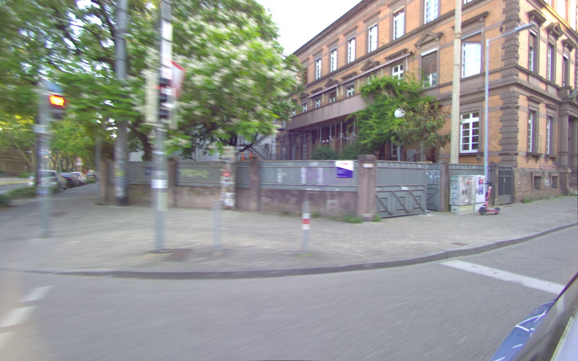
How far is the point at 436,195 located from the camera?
11.6 m

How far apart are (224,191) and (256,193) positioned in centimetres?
113

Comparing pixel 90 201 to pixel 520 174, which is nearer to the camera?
pixel 90 201

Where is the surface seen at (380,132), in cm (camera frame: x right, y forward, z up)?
(540, 1703, 244)

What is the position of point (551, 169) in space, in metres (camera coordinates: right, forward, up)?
(15.88, 17.84, 0.41)

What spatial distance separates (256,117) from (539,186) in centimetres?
1699

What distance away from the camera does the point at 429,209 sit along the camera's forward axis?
38.4 feet

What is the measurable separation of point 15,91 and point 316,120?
20.5m

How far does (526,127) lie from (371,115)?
811cm

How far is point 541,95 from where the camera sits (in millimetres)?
17056

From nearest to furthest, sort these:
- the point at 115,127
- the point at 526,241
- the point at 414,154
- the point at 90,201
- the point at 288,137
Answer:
the point at 526,241 → the point at 90,201 → the point at 414,154 → the point at 115,127 → the point at 288,137

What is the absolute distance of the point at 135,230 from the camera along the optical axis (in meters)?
7.36

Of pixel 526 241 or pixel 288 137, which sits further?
pixel 288 137

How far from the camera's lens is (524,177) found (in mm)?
15479

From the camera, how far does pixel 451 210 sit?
11.2m

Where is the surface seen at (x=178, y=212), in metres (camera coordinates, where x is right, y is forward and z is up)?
(-3.52, 9.90, -1.14)

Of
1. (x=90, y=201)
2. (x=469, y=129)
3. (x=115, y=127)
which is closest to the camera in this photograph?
(x=90, y=201)

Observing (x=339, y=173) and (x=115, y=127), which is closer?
(x=339, y=173)

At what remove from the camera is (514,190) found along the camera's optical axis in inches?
589

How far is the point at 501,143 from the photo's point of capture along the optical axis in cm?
1588

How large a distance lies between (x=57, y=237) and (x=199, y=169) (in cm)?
511

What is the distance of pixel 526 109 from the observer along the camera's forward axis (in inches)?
629

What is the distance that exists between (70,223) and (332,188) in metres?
7.55
